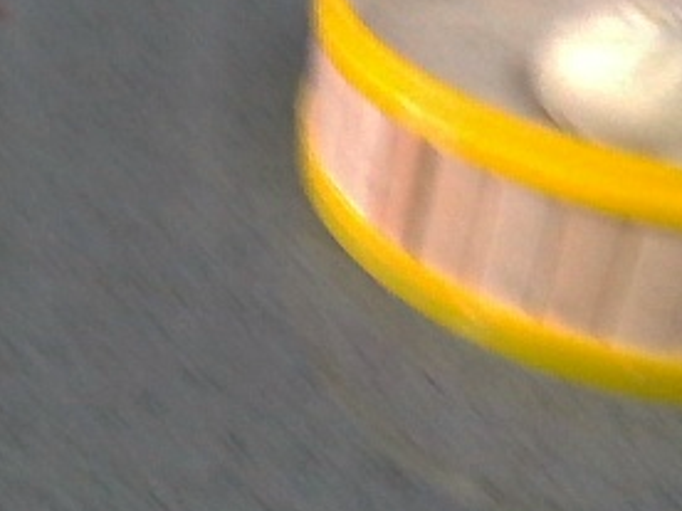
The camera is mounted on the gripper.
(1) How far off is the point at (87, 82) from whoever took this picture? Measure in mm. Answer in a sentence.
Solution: The point at (87, 82) lies at roughly 364 millimetres from the camera.
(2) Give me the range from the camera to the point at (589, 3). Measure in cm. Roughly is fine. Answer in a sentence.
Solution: The point at (589, 3) sits 39 centimetres from the camera.
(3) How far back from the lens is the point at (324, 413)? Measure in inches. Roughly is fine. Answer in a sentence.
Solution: The range from the camera to the point at (324, 413) is 10 inches.
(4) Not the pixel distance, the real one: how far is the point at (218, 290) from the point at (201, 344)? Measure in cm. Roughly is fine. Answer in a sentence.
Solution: Measured point to point, the point at (218, 290) and the point at (201, 344) are 2 centimetres apart.
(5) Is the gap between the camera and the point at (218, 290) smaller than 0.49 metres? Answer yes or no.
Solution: Yes.
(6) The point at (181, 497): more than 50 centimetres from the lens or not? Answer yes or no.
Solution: No.
